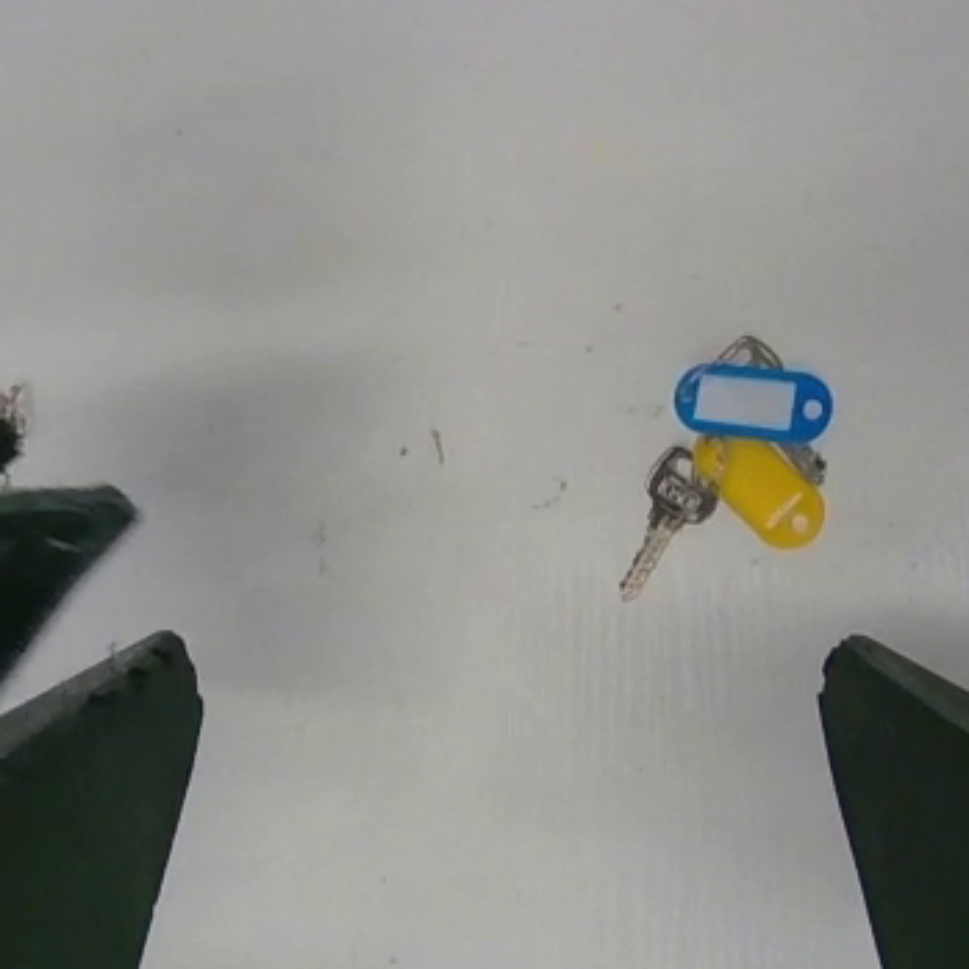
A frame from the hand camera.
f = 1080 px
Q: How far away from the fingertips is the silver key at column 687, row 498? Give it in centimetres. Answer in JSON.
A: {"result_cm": 20.7}
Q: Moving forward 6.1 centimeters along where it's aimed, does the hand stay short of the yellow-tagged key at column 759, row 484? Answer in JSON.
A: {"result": true}
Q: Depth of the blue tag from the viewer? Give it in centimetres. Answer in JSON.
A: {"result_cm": 33.6}
